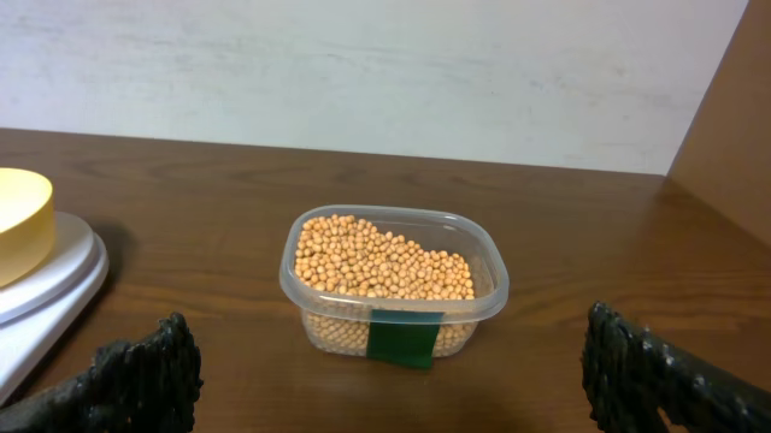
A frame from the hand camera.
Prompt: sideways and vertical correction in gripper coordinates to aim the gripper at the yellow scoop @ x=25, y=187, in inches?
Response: left by 10.9 in, then down by 1.3 in

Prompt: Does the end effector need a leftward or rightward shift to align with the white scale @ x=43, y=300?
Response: left

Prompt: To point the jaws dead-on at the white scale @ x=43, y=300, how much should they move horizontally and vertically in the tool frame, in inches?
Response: left by 9.3 in, then down by 3.7 in

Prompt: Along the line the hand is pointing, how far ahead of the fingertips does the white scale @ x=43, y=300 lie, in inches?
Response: about 5.7 in

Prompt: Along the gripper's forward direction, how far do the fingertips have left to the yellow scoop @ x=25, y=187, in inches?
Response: about 8.1 in

